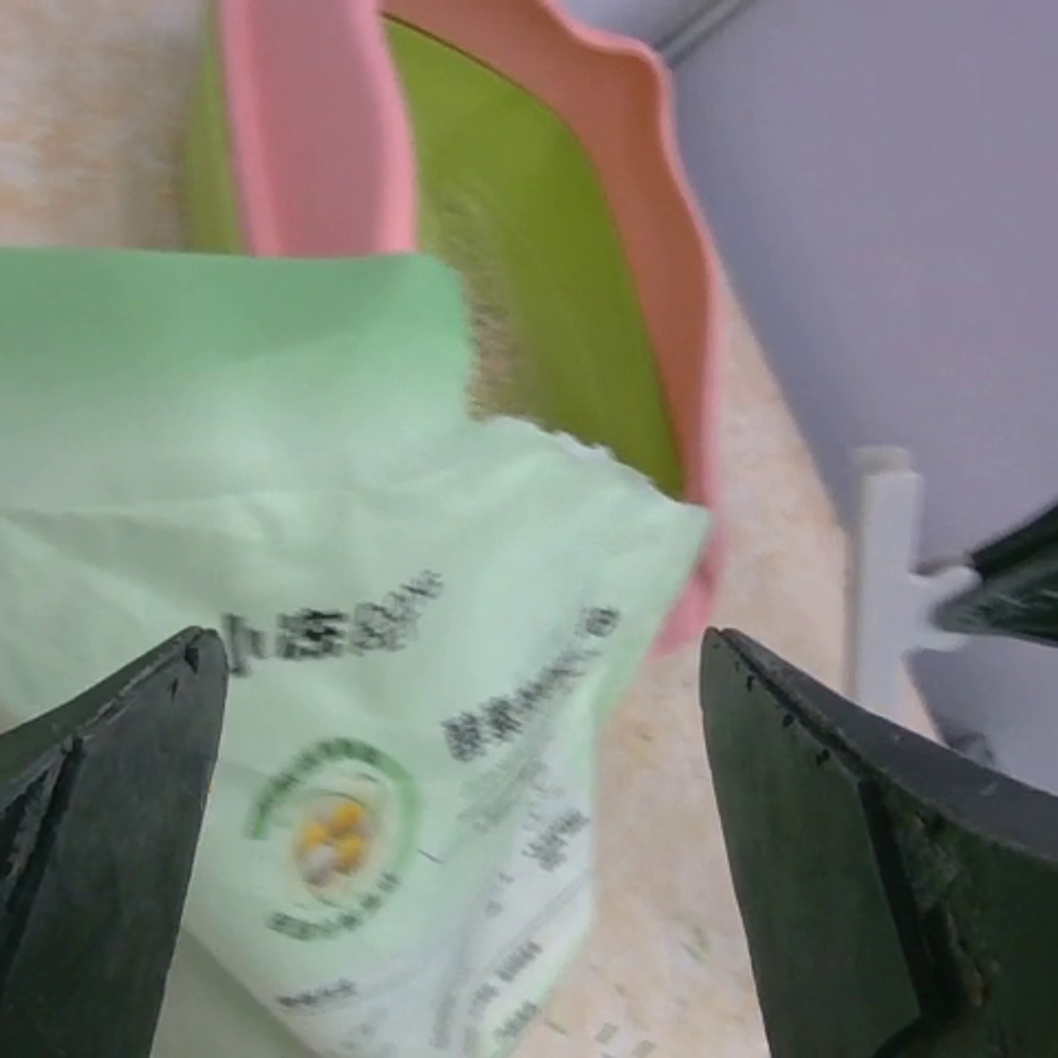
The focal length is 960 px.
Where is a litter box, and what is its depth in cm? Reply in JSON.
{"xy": [441, 126], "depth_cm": 58.9}
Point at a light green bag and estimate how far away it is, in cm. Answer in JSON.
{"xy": [221, 463], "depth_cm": 18.6}
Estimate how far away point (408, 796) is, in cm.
23.6
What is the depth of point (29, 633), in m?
0.174
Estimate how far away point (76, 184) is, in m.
0.445
